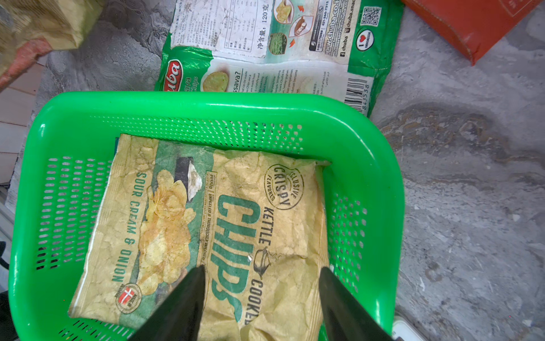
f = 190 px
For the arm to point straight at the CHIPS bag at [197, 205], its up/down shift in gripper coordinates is 0.045 m down.
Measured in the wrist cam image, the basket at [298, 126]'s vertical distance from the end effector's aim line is 0.049 m up.
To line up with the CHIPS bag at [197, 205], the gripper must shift left.
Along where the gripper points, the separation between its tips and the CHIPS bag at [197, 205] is 0.114 m.
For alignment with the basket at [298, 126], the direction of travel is right.
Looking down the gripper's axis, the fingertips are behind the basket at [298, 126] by 0.082 m.
